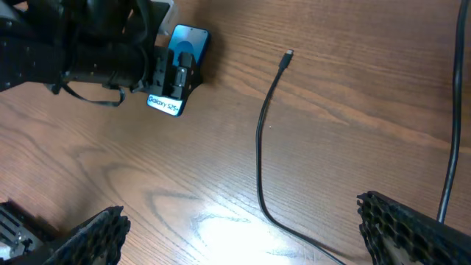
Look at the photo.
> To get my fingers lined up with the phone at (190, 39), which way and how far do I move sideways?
3.0 inches left.
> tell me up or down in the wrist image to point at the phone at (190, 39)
Up.
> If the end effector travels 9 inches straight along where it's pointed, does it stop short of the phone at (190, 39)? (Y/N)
Y.
